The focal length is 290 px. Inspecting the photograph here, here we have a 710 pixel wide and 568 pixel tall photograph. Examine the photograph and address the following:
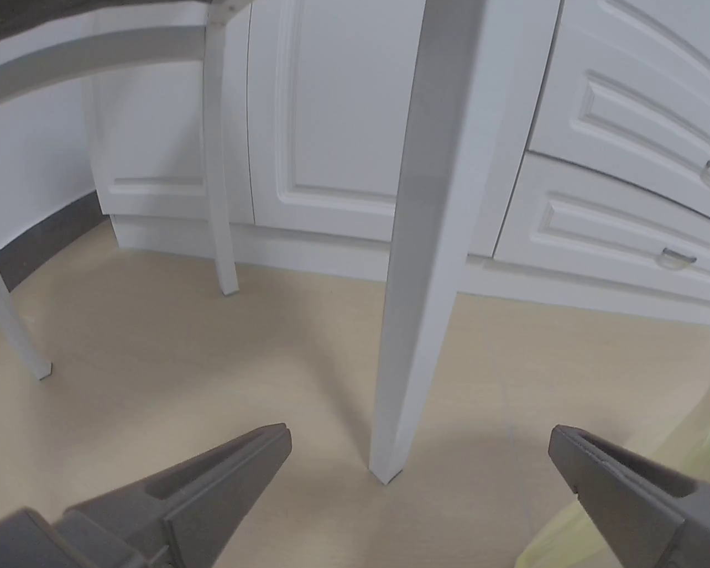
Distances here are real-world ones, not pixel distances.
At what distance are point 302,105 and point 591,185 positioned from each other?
44.3 cm

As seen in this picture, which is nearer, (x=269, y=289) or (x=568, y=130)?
(x=568, y=130)

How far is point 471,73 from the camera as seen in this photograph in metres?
0.066

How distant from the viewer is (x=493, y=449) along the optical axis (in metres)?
0.257

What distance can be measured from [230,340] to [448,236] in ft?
1.216

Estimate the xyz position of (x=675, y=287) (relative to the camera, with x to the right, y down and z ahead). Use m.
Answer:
(0.671, 0.004, 0.370)

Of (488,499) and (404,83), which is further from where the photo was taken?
(404,83)

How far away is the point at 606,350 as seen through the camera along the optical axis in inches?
14.34

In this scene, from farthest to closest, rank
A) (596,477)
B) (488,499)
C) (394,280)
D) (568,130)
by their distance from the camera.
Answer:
(568,130), (488,499), (394,280), (596,477)

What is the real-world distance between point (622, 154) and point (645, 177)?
6.4 centimetres

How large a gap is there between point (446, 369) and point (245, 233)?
406 mm

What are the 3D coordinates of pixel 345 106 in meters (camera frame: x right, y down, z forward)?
(-0.020, -0.238, 0.355)

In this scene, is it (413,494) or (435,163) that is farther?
(413,494)

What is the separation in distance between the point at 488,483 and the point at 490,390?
0.124 meters

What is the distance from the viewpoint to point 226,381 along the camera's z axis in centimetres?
33.2

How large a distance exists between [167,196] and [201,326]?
0.256 metres

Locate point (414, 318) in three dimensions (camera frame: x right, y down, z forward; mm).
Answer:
(25, 15, 120)

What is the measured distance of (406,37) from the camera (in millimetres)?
289

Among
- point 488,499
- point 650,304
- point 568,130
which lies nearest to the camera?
point 488,499

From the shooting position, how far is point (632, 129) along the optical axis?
10.27 inches

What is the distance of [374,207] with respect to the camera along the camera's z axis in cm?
43.1

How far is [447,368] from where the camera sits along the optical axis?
1.166 feet

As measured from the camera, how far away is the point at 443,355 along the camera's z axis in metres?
0.375
